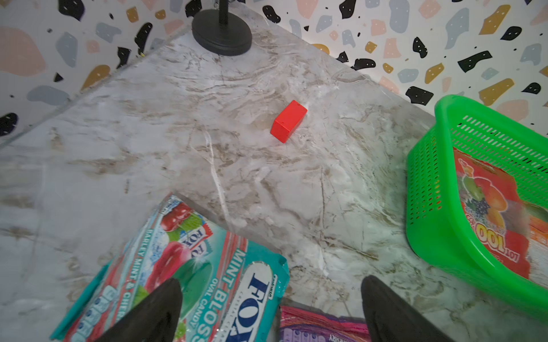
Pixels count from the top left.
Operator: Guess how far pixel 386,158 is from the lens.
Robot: 335 millimetres
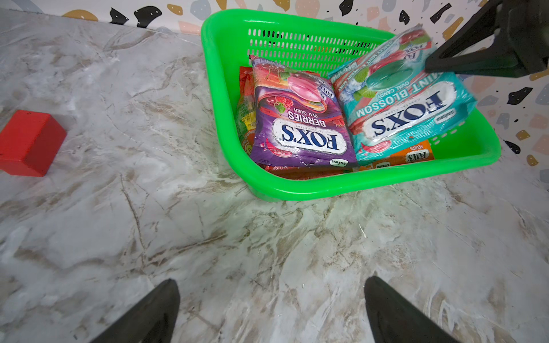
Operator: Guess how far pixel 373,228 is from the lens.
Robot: 262 millimetres
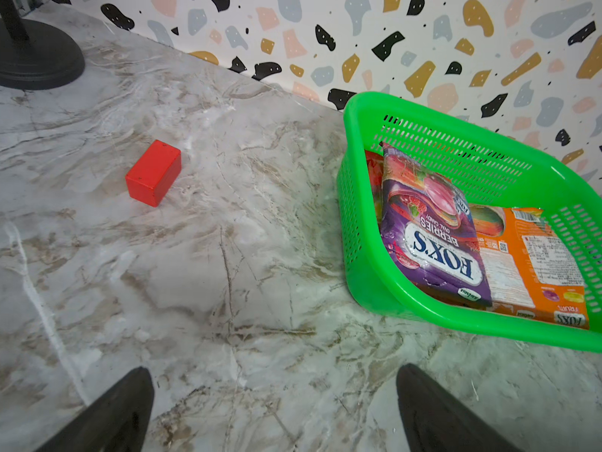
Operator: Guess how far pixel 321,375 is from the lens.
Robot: 222 millimetres
